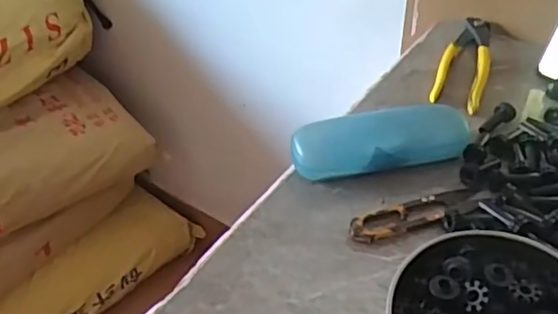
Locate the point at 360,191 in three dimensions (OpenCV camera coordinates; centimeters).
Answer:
(6.5, 2.8, 45.9)

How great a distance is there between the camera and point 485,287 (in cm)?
35.7

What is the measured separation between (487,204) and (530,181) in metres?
0.05

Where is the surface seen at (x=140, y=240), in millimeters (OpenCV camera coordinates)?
(-314, 189, 1293)

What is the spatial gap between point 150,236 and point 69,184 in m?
0.31

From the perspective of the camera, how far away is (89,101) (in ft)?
3.73

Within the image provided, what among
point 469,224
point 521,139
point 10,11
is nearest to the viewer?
point 469,224

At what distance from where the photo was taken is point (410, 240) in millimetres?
419

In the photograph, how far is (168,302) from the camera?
374 millimetres

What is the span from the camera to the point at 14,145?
3.315 feet

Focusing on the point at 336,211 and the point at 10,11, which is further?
the point at 10,11

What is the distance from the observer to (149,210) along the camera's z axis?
134.9 centimetres

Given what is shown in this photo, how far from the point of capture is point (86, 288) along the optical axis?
1.18 m

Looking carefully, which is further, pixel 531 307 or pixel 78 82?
pixel 78 82

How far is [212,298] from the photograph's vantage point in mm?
376

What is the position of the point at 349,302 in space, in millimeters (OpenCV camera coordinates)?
(47, 96, 378)

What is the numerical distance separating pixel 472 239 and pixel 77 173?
31.91 inches

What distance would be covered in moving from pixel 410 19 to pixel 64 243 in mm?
831

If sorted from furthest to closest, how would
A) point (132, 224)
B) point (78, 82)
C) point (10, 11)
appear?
point (132, 224) → point (78, 82) → point (10, 11)

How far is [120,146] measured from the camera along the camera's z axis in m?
1.08

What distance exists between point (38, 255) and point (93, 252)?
132mm

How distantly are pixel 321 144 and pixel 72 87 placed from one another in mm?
833

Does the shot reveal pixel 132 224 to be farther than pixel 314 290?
Yes
